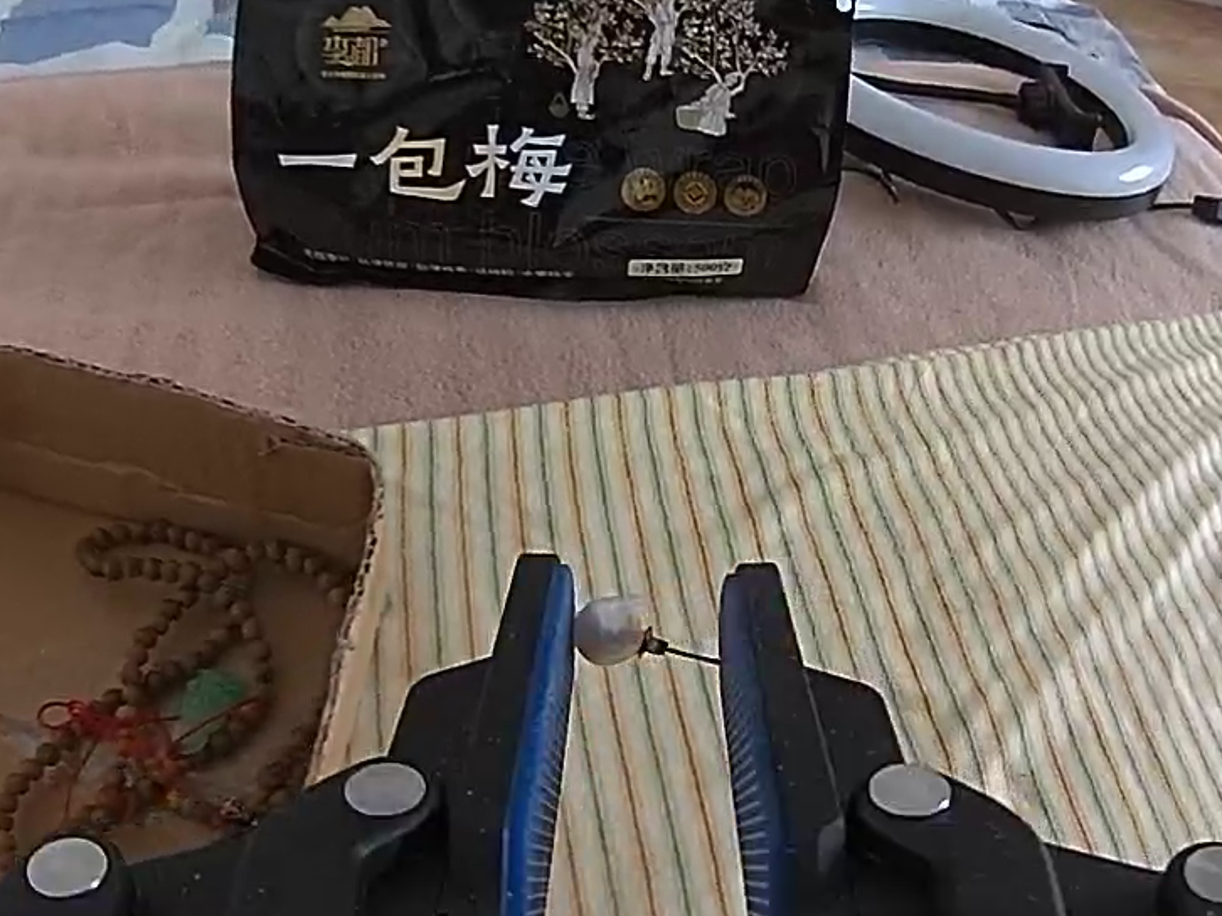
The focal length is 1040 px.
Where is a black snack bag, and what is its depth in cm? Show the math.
Position in the image: (470, 90)
Edge pixels: (233, 77), (843, 118)
Apparent size = √((843 − 233)² + (118 − 77)²) = 611 px
Real size ≈ 23.5 cm
Depth = focal length × real size / apparent size = 1040 × 23.5 / 611 = 40.0 cm
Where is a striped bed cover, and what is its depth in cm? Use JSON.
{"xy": [1209, 576], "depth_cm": 34.5}
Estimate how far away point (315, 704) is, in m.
0.263
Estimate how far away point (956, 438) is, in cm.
38.5
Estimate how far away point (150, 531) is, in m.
0.295
